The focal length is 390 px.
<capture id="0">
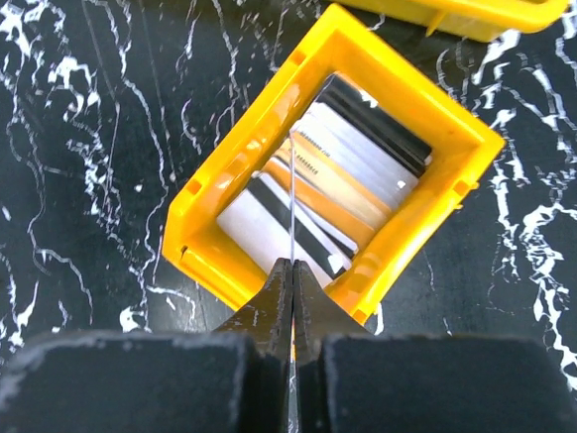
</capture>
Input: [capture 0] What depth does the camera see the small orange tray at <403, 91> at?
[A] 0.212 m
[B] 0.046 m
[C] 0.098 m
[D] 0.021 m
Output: [A] 0.212 m
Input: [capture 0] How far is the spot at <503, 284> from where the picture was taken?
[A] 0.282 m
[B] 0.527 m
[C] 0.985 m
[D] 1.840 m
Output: [A] 0.282 m
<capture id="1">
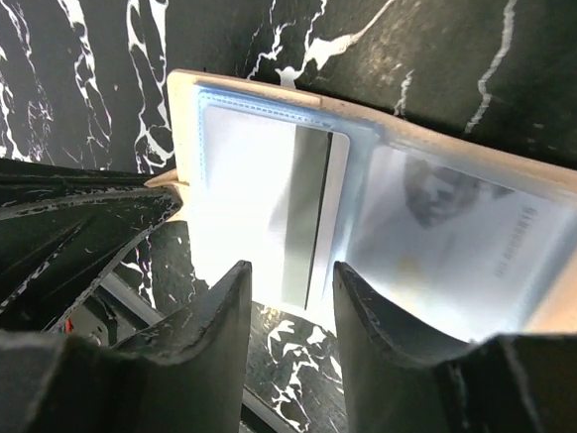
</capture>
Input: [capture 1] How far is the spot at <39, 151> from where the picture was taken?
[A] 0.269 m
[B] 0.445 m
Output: [A] 0.269 m
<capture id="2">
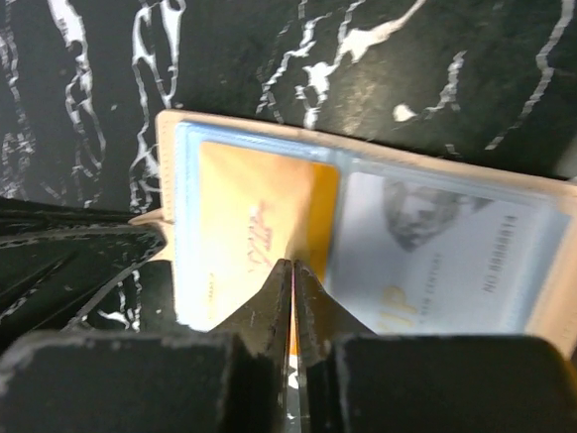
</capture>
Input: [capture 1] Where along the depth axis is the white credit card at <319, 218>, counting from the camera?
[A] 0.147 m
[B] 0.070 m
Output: [A] 0.147 m
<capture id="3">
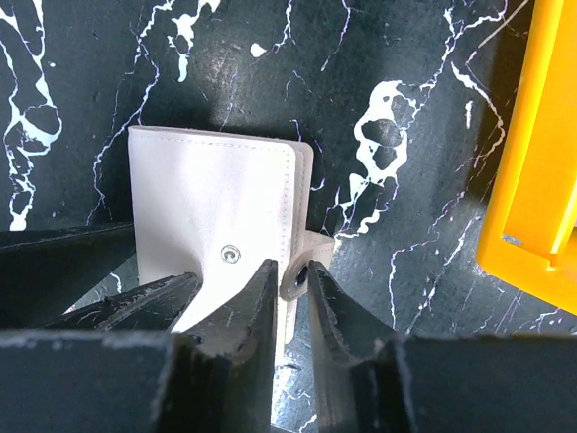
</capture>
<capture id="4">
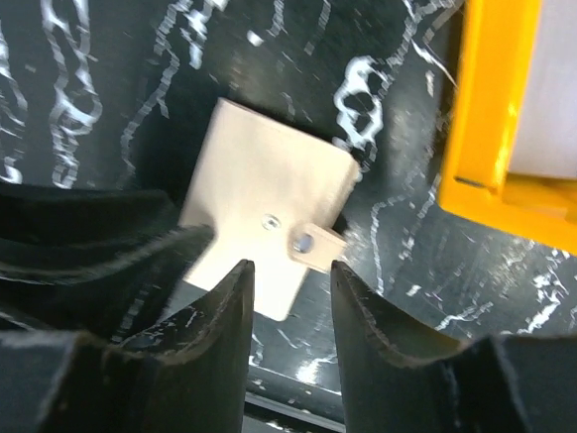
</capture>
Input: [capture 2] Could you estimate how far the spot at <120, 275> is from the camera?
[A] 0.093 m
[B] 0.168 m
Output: [B] 0.168 m
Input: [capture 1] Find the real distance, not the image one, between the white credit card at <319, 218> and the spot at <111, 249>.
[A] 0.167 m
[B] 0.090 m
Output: [B] 0.090 m
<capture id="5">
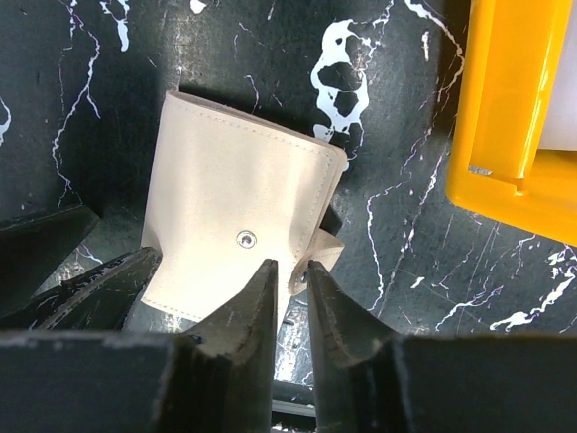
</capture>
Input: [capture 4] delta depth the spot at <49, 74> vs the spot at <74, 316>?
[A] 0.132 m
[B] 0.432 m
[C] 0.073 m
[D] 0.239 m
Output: [C] 0.073 m
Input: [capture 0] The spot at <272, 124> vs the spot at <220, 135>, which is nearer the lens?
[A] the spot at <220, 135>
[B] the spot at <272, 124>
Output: [B] the spot at <272, 124>
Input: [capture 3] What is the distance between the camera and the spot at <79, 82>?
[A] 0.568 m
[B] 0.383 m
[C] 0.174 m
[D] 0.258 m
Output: [C] 0.174 m
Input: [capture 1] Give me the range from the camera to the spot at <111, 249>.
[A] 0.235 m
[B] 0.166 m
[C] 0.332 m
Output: [B] 0.166 m
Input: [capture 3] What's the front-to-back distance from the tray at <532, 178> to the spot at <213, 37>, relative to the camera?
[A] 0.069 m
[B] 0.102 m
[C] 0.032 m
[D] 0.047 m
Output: [C] 0.032 m
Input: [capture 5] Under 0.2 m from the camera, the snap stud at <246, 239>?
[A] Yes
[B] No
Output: [A] Yes
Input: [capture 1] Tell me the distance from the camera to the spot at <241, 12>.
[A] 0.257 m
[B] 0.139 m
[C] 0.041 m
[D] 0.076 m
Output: [B] 0.139 m
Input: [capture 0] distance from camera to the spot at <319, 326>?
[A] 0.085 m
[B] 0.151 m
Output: [A] 0.085 m
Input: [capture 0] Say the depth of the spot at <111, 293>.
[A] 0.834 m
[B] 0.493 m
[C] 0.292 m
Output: [C] 0.292 m
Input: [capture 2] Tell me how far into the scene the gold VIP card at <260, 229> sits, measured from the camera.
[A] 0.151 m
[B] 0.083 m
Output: [A] 0.151 m
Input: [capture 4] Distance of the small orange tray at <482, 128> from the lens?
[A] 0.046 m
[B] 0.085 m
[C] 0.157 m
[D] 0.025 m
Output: [C] 0.157 m
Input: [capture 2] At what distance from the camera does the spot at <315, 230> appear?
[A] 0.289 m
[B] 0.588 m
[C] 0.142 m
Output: [C] 0.142 m
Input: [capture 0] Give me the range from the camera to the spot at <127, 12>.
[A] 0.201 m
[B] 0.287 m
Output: [B] 0.287 m
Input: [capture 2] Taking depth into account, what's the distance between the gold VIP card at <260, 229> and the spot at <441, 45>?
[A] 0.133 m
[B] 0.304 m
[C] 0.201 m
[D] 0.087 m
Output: [D] 0.087 m
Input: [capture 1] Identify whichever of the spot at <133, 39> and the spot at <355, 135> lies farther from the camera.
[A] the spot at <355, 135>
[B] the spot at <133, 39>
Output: [B] the spot at <133, 39>
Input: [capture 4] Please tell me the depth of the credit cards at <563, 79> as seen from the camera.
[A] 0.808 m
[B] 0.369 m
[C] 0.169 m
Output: [C] 0.169 m
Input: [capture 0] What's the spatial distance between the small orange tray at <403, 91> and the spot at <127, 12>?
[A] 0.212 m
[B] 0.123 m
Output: [A] 0.212 m
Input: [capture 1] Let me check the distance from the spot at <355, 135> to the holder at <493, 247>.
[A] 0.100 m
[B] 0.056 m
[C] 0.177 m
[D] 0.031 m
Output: [B] 0.056 m
